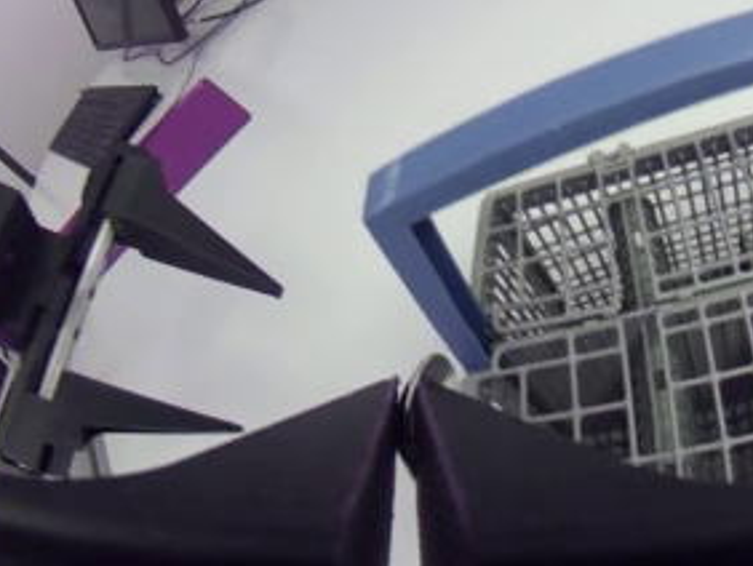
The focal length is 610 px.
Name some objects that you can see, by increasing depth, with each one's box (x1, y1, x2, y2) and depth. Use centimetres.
purple folder: [107, 80, 251, 267], 77.6 cm
black keyboard: [51, 85, 160, 168], 100.7 cm

